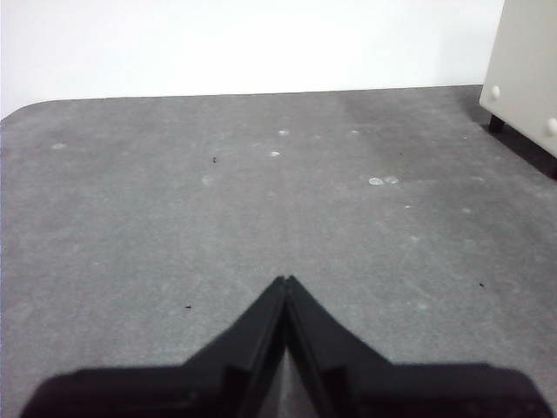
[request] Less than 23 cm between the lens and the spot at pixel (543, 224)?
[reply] No.
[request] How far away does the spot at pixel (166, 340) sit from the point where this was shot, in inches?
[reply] 10.3 in.
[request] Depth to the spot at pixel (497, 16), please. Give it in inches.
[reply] 27.4 in.
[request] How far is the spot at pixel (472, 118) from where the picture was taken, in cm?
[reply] 60.3 cm.
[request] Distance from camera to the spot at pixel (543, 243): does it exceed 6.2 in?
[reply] Yes.
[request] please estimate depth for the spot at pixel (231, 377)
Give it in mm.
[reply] 60 mm.
